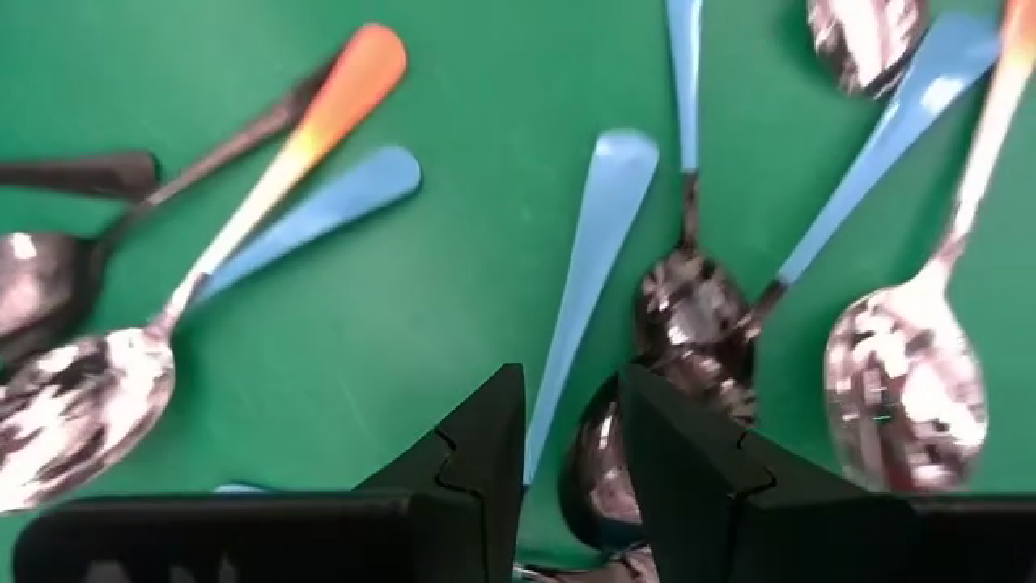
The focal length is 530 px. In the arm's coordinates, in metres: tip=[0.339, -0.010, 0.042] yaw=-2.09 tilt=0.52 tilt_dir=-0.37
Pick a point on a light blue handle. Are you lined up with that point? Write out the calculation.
Light blue handle: pixel (591, 268)
Where the gripper would land: (571, 387)
Error right in the picture ~ 0.007 m
Error up in the picture ~ 0.034 m
Picture right, in the arm's axes = (cos(yaw), sin(yaw)) = (cos(-2.09), sin(-2.09)) = (-0.496, -0.868)
Picture up, in the arm's axes = (-sin(yaw), cos(yaw)) = (0.868, -0.496)
Move = error right * picture right + error up * picture up = 0.007 * (-0.496, -0.868) + 0.034 * (0.868, -0.496) = (0.026, -0.023) m
Goal = tip + move = (0.339, -0.010) + (0.026, -0.023) = (0.365, -0.033) m
Distance to move = sqrt(0.026**2 + (-0.023)**2) = 0.035 m
Lined up (within 0.02 m)? 0.035 >= 0.02, so no
